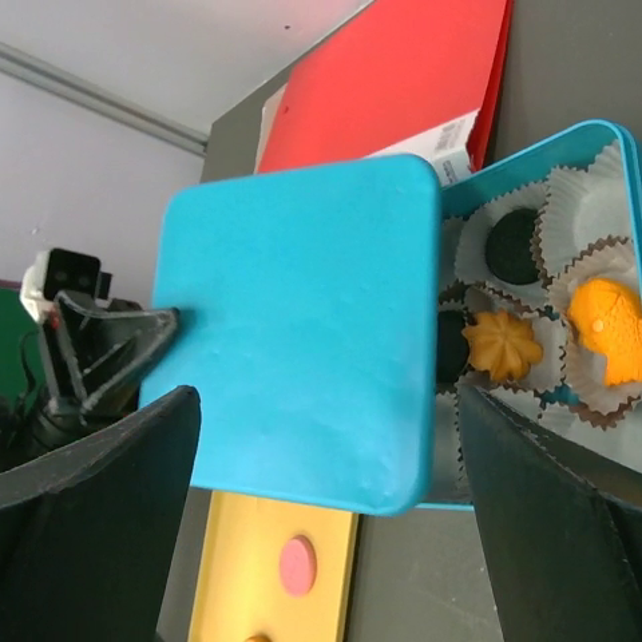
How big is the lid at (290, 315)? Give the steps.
Real size ≈ 17.8 cm
Edges: (285, 499), (295, 172)
Apparent size = √((295 − 285)² + (499 − 172)²) = 327 px
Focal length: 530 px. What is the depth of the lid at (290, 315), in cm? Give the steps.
Depth = focal length × real size / apparent size = 530 × 17.8 / 327 = 28.9 cm
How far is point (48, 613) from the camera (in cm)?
7.1
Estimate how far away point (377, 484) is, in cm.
24.5
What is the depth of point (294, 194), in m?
0.295
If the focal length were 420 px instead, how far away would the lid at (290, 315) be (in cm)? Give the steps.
Depth = focal length × real size / apparent size = 420 × 17.8 / 327 = 22.9 cm
